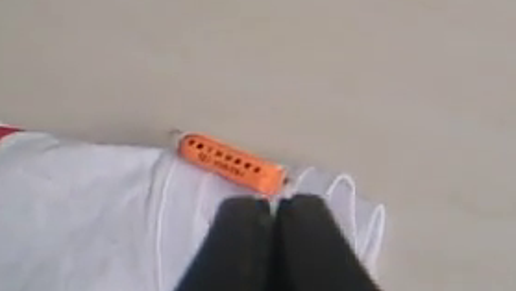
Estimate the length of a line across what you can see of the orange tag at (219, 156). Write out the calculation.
True size ≈ 5.9 cm
Opposite edges: (180, 139), (281, 185)
Size in pixels = sqrt((281 - 180)^2 + (185 - 139)^2) = 111 px
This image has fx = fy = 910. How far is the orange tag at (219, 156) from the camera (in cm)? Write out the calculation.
Depth = focal length * true size / size in pixels = 910 * 5.9 / 111 = 48.4 cm
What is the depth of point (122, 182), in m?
0.477
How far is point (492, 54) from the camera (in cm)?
45.3
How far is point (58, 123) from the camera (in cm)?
51.4
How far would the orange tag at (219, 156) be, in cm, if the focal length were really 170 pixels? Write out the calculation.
Depth = focal length * true size / size in pixels = 170 * 5.9 / 111 = 9.0 cm
